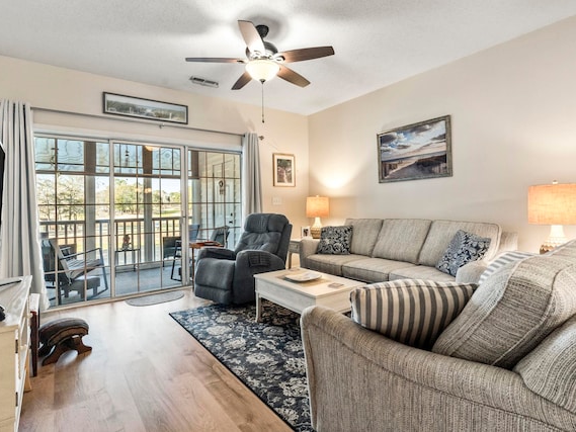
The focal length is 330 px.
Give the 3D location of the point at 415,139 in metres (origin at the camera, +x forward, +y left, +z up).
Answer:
(3.83, -1.47, 0.89)

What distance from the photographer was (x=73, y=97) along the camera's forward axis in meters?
3.49

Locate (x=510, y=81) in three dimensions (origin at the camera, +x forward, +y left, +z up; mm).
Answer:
(3058, -2046, 1238)

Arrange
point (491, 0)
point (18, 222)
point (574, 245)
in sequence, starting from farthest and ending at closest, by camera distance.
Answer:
point (18, 222), point (491, 0), point (574, 245)

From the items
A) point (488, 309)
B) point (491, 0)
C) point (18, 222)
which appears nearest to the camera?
point (488, 309)

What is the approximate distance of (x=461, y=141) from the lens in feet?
11.4

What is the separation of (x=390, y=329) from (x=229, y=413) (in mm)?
1127

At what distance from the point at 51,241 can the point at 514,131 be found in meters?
4.74

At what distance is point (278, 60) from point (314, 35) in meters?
0.45

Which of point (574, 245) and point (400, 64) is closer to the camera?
point (574, 245)

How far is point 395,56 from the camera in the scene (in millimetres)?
3272

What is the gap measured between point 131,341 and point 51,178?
2096 millimetres

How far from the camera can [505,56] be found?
307 centimetres

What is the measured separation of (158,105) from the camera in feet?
13.1

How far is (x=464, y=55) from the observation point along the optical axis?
10.9 ft

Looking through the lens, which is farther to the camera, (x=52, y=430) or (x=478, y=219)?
(x=478, y=219)

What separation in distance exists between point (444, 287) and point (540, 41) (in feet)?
9.71

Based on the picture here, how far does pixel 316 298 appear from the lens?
2320 mm

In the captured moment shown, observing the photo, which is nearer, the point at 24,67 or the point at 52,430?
the point at 52,430

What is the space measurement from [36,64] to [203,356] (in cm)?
332

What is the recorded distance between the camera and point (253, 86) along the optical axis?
4.06m

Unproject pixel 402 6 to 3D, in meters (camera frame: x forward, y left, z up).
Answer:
(2.46, -0.85, 1.55)

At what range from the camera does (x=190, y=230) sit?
173 inches
